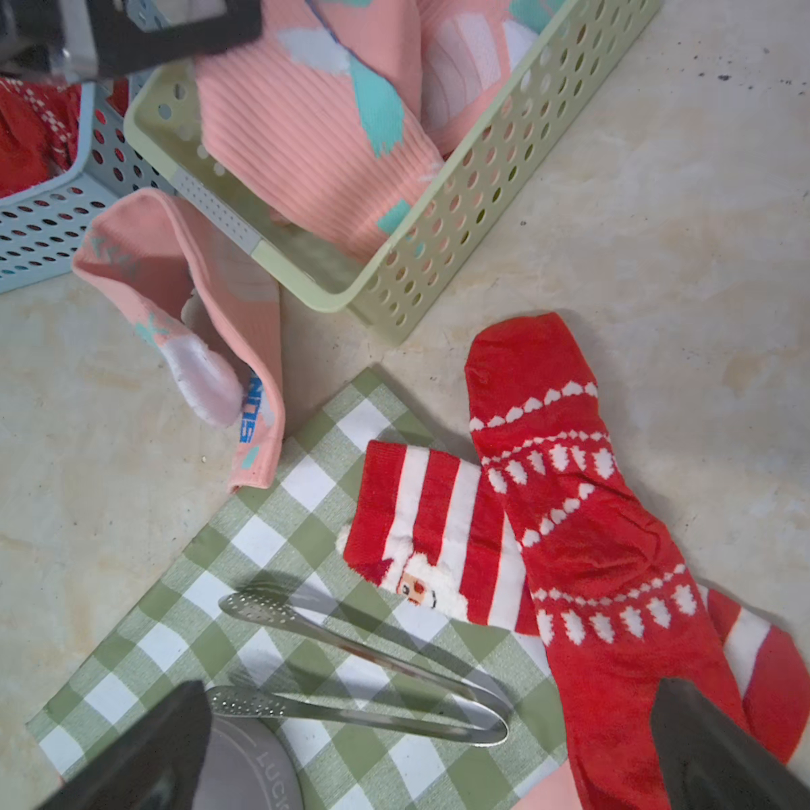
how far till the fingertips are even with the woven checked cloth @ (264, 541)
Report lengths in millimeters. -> Approximately 157mm.
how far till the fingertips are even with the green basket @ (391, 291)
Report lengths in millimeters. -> Approximately 180mm.
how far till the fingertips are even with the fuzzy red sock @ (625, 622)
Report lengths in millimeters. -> Approximately 89mm.
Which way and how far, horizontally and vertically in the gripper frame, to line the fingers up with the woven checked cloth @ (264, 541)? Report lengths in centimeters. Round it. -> Move 11cm to the left and 9cm down.
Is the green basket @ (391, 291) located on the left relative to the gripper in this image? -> Yes
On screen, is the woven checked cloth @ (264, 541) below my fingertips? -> No.
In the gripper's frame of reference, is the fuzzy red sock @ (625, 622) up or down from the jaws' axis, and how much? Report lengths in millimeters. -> The gripper should go 79mm down.
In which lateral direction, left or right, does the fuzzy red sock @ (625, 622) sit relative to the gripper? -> Easy: right.
